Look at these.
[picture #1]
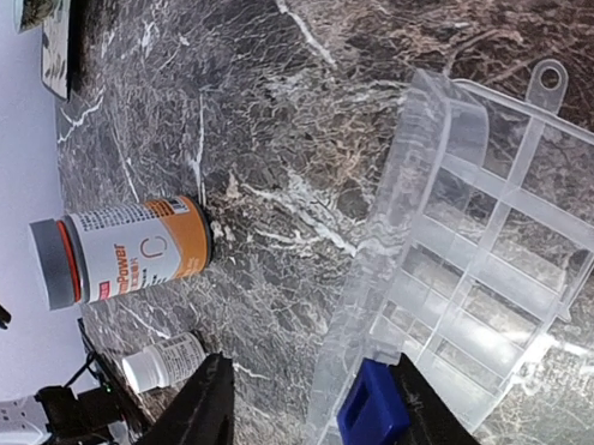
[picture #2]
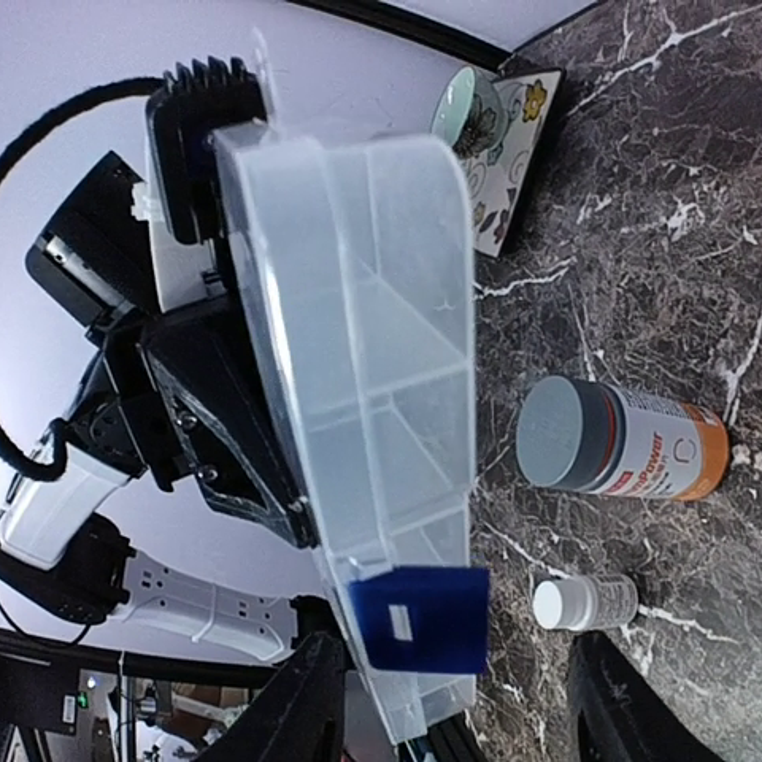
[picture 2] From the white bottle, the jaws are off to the left as seen in the photo.
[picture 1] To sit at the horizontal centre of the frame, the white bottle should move right.
